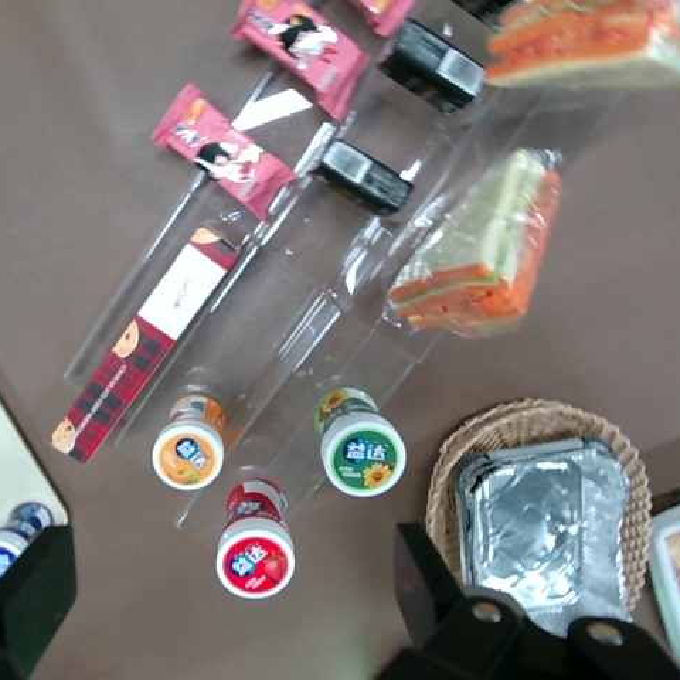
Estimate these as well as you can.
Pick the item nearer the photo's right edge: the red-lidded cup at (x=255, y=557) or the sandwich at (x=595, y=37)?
the sandwich
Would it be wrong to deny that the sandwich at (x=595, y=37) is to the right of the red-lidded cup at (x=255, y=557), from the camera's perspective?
yes
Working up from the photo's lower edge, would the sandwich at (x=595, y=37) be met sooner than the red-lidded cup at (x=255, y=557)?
no
